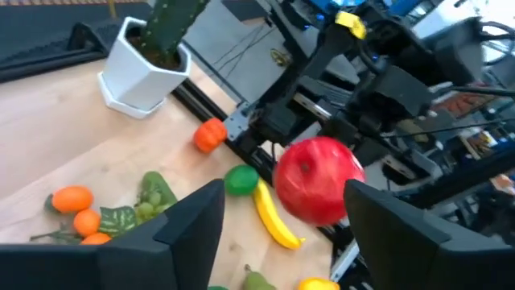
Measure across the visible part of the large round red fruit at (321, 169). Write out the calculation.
Real span ≈ 7.3 cm
Edges: (297, 216), (337, 141)
Span in the image = √((337 − 297)² + (216 − 141)²) = 85 px
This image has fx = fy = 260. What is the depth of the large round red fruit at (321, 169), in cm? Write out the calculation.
Depth = focal length × real span / span in the image = 260 × 7.3 / 85 = 22.3 cm
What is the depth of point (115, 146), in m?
0.464
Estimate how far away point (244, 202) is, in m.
0.586
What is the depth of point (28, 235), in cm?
32.0
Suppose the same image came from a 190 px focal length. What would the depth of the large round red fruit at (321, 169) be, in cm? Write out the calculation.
Depth = focal length × real span / span in the image = 190 × 7.3 / 85 = 16.3 cm
